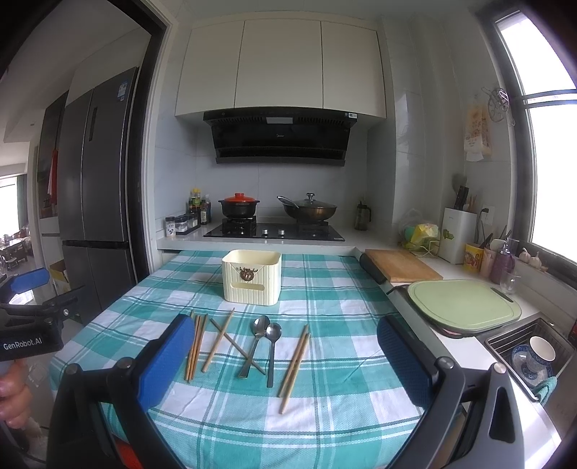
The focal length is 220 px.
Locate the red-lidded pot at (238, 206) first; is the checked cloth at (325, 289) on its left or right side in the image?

right

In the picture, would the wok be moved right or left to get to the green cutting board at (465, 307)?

right

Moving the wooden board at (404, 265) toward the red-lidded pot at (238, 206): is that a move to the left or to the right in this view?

left

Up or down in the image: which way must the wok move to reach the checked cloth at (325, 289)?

down

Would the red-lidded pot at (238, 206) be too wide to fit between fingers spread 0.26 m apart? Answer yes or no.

no

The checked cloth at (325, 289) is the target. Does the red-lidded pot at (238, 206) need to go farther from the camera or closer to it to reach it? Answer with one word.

closer

